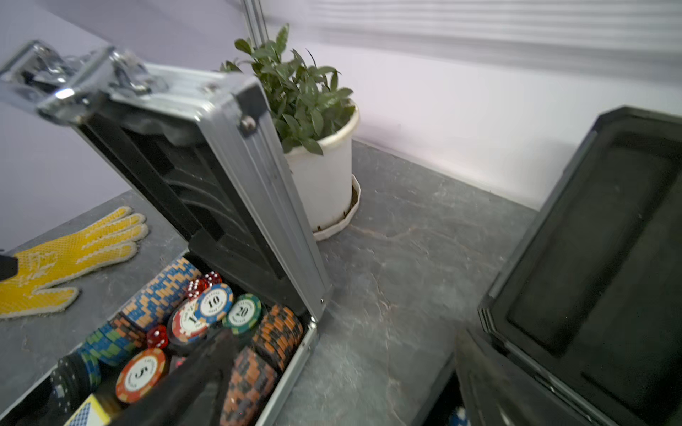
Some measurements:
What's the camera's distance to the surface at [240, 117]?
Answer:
Roughly 0.103 m from the viewpoint.
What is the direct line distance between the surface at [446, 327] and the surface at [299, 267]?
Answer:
About 0.170 m, straight-line.
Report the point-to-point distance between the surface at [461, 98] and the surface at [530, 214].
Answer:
Around 0.191 m.
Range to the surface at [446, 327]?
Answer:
Close to 0.245 m.
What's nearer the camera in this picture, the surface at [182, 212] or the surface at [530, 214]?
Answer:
the surface at [182, 212]
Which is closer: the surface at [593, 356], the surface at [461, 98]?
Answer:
The surface at [593, 356] is the nearer one.
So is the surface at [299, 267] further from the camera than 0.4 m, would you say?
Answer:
no
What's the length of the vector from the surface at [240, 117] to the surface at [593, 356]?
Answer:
The distance is about 0.261 m.
